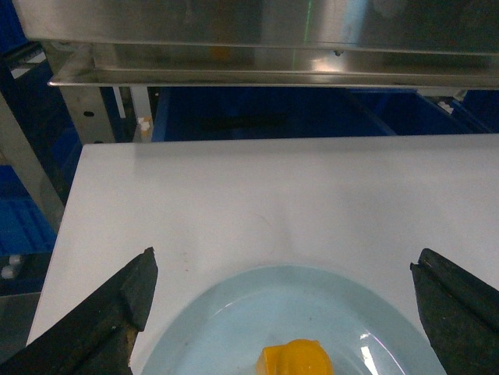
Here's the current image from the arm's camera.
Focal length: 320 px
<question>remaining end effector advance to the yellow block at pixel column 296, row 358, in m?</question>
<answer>around 0.01 m</answer>
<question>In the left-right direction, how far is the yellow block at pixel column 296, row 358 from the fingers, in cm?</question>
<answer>right: 1 cm</answer>
